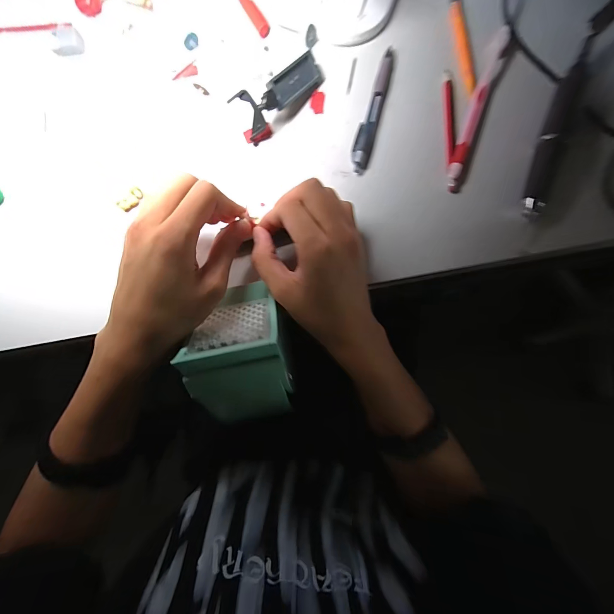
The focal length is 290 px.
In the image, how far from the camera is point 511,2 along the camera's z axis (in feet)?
1.026

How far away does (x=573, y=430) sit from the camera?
39.10 inches

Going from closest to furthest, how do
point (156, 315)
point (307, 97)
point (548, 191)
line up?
point (156, 315), point (548, 191), point (307, 97)

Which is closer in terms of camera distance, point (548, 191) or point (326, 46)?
point (548, 191)

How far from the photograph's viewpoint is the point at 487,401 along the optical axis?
51.15 inches

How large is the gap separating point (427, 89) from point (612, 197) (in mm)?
212

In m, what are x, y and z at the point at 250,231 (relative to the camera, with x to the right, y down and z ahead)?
(-0.048, -0.064, 0.250)

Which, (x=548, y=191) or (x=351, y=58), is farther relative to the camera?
(x=351, y=58)

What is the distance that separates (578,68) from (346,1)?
243mm

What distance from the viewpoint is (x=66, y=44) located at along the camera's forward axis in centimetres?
30.5

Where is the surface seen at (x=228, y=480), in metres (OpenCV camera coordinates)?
(-0.082, 0.181, 0.307)

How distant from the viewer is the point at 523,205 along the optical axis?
0.914 feet

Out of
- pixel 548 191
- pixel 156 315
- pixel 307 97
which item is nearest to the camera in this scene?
pixel 156 315

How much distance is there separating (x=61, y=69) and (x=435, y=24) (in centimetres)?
39.6

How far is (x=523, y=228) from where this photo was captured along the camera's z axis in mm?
280

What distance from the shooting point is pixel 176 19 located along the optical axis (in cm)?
31.6

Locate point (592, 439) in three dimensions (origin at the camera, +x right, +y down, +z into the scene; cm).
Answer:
(89.5, 41.7, 92.5)

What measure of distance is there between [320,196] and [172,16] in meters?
0.294

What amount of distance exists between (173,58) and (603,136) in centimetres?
44.7

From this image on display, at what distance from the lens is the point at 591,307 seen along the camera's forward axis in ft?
3.514

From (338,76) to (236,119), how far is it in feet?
0.384

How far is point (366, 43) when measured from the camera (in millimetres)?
313

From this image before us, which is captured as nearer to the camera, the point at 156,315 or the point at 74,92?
the point at 156,315
